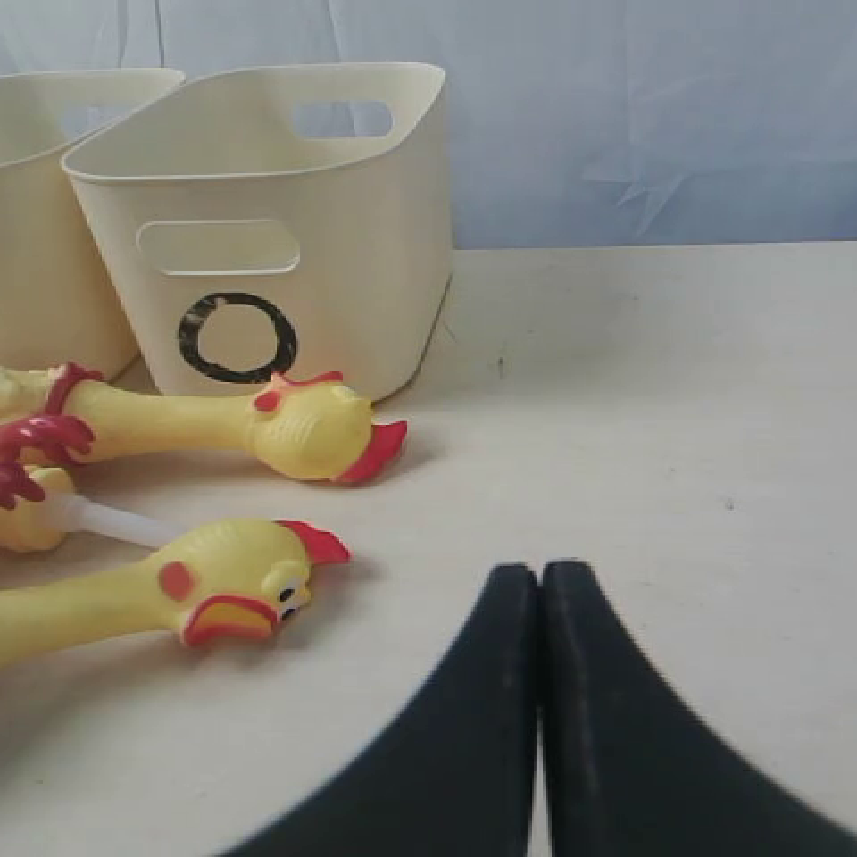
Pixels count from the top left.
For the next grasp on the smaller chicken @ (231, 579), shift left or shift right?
Left.

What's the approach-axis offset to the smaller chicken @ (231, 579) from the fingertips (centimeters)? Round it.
19 centimeters.

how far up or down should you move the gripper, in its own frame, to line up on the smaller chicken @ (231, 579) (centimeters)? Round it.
Down: 11 centimeters.

